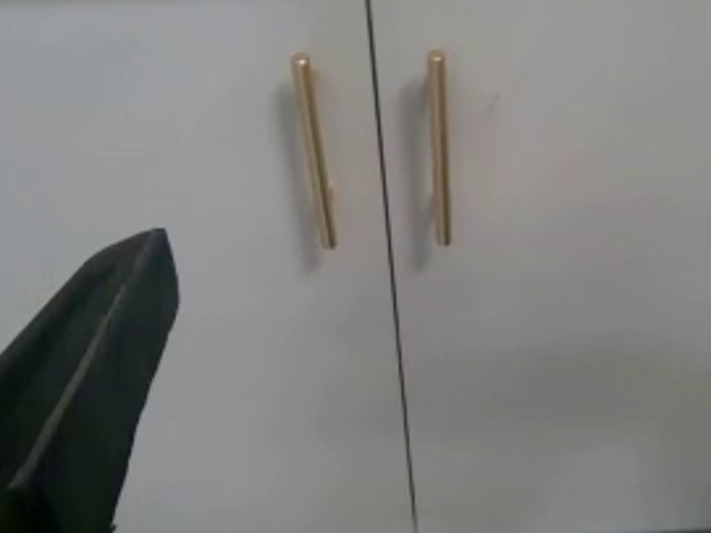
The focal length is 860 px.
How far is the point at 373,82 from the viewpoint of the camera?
53.0 centimetres

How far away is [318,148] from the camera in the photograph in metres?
0.545

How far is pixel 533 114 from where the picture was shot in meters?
0.541

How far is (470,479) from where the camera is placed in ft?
2.713

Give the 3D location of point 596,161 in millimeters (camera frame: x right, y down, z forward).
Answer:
(162, -71, 566)

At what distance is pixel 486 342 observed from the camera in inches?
27.22

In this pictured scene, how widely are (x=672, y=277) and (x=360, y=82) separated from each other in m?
0.290

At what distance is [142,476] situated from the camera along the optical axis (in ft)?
2.692

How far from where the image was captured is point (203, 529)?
0.884 metres

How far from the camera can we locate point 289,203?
1.955ft

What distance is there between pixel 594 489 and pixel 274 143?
50.8 cm

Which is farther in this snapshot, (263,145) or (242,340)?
(242,340)

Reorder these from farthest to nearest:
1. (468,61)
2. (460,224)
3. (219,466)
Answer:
1. (219,466)
2. (460,224)
3. (468,61)

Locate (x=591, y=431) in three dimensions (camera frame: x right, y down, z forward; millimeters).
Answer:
(219, 154, 775)

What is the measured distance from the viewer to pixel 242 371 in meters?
0.719

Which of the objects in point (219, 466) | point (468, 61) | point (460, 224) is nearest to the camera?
point (468, 61)

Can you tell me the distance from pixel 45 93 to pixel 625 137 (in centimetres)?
36.6

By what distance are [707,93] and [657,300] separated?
0.188 meters

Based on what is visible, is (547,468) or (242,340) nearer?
(242,340)

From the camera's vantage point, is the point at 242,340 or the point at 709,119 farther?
the point at 242,340

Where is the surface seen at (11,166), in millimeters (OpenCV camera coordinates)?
(-223, -65, 581)

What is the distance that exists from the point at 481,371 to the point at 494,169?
0.210m

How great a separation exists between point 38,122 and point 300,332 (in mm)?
245
